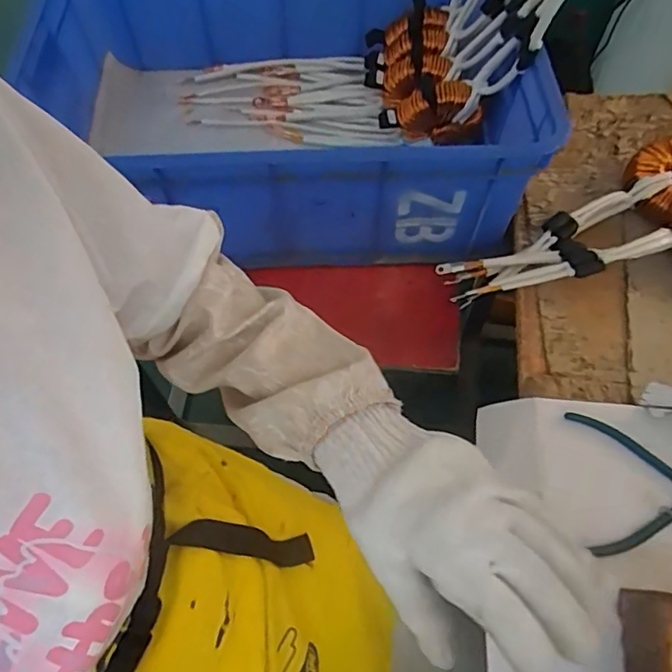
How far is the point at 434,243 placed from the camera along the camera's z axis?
2.351 ft

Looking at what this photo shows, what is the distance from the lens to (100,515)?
0.236 metres

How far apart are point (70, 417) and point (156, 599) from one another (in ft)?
0.743

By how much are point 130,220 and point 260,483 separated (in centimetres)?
31.7

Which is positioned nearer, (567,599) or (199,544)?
(567,599)

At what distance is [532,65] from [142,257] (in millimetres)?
538

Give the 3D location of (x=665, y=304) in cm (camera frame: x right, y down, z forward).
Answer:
(37.0, -3.7, 64.2)

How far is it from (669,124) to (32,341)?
2.778 feet

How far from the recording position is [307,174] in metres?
0.582

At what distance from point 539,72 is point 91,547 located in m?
0.648

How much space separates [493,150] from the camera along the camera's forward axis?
1.828 feet

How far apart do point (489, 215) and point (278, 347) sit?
41.4 centimetres

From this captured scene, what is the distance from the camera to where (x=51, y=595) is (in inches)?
9.05

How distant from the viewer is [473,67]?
0.721 meters

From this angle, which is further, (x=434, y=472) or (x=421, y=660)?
(x=421, y=660)

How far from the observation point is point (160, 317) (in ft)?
1.237

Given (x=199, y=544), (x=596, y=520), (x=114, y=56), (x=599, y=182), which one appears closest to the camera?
(x=199, y=544)

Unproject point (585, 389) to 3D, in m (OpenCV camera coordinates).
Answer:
(0.259, 0.055, 0.592)

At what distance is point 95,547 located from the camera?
23.4 centimetres

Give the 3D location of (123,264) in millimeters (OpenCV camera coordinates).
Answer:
(-109, -37, 280)

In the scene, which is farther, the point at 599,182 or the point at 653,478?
the point at 599,182

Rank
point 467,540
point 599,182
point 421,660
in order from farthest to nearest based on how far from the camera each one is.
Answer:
point 599,182 > point 421,660 > point 467,540

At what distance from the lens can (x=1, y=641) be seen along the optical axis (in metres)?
0.218
